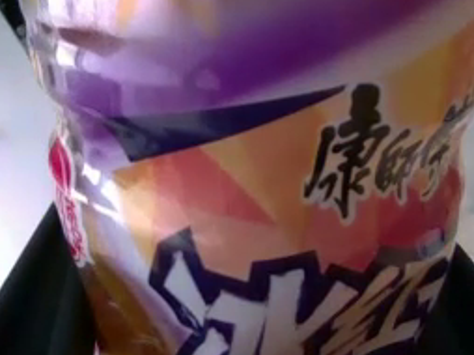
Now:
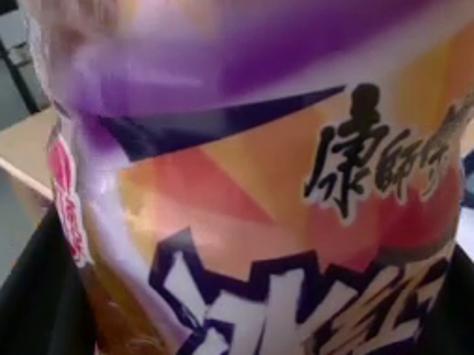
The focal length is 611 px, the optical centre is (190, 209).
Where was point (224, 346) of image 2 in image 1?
moved
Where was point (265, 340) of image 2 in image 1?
moved
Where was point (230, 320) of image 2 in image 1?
moved
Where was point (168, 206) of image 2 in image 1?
moved
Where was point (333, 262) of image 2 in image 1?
on the gripper
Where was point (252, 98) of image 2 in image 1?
on the gripper
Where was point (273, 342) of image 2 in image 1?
moved
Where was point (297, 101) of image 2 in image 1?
on the gripper
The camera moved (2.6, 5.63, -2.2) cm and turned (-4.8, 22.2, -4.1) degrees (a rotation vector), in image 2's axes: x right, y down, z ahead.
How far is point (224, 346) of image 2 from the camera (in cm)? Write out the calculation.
In image 1: it moved, so can't triangulate
Depth ~ 7.9 cm
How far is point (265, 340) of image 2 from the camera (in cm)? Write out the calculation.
In image 1: it moved, so can't triangulate
Depth ~ 7.8 cm
